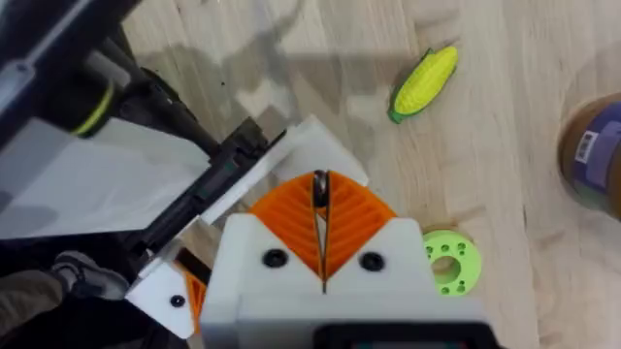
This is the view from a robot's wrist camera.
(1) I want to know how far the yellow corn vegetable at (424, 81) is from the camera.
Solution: around 353 mm
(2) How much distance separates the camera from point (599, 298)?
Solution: around 466 mm
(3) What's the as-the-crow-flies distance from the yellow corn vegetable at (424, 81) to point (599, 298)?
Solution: around 386 mm
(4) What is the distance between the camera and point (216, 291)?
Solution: around 114 mm
